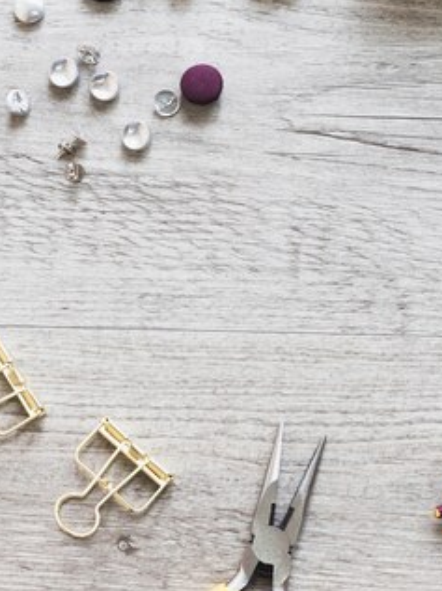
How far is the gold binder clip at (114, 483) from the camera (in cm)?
64.4
